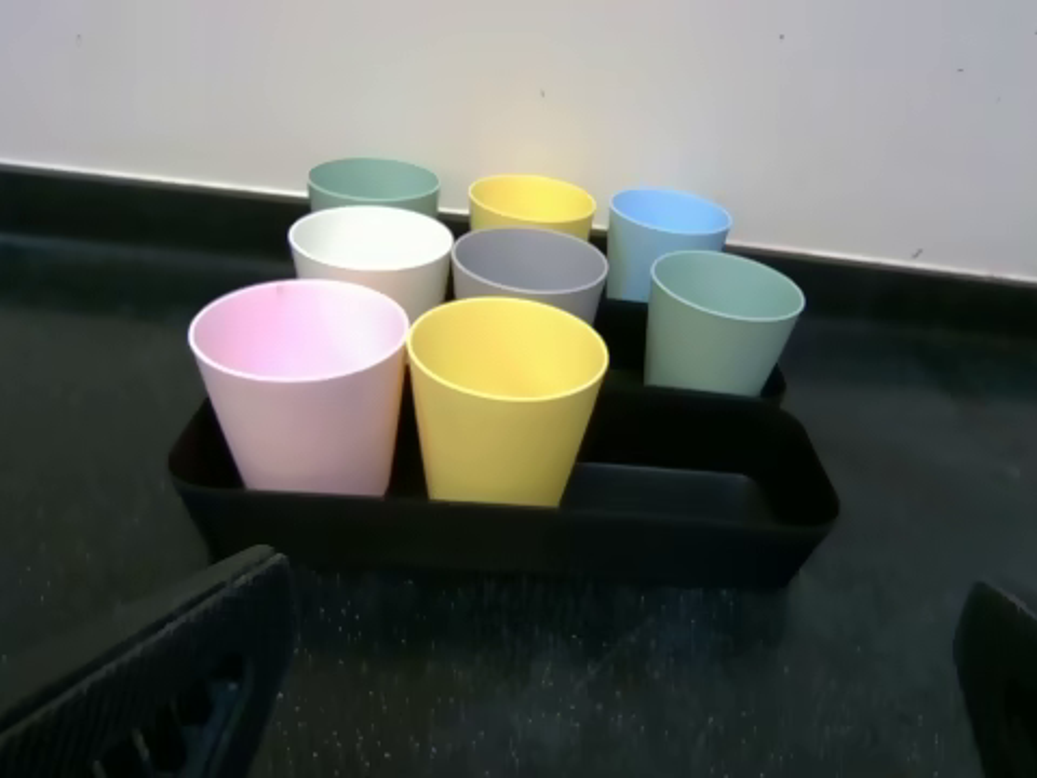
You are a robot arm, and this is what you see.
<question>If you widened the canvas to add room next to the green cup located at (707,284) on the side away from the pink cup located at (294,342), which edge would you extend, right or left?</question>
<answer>Right</answer>
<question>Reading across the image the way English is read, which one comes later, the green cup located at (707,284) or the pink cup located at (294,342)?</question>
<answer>The green cup</answer>
